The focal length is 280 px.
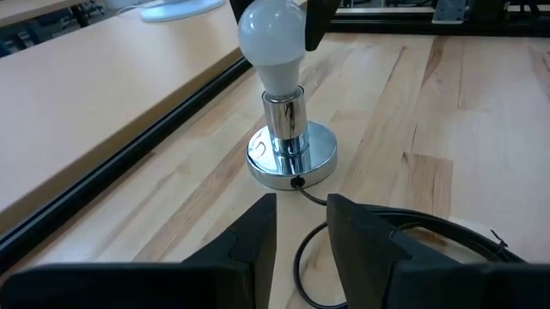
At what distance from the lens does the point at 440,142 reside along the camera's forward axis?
295mm

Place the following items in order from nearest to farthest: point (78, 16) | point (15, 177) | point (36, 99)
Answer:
point (15, 177) → point (36, 99) → point (78, 16)

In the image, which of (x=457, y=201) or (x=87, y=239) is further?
(x=87, y=239)

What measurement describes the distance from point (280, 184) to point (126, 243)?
151mm

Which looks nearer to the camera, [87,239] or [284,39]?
[284,39]

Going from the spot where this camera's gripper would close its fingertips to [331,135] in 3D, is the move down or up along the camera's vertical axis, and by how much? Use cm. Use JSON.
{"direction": "up", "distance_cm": 4.3}

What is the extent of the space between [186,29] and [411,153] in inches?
27.63

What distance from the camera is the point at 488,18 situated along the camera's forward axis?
47.4 centimetres

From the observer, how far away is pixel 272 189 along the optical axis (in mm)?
277

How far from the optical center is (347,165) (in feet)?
0.94

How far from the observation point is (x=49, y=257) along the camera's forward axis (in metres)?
0.25

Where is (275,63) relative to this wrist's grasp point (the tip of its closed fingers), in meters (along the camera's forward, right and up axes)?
(0.106, -0.012, 0.091)

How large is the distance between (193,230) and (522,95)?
412mm

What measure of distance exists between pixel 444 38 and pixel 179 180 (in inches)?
20.25

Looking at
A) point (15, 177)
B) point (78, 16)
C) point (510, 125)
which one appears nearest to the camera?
point (510, 125)

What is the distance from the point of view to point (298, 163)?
10.71 inches

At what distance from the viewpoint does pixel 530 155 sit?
0.27 meters

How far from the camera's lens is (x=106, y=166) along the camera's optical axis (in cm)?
31.3

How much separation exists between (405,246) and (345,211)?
0.02 m

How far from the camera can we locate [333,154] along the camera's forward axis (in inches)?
10.97

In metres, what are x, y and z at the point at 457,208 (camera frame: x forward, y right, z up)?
(0.232, 0.152, -0.043)

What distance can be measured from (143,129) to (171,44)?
0.35 m

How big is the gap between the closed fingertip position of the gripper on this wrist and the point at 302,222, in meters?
0.14

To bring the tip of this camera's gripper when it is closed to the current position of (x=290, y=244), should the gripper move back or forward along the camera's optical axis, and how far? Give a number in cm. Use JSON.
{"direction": "forward", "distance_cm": 11.9}

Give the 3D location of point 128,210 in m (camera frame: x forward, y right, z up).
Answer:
(0.282, -0.152, -0.055)

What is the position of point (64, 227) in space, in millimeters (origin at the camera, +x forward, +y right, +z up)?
(278, -215, -71)

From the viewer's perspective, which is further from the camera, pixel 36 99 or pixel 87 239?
pixel 36 99
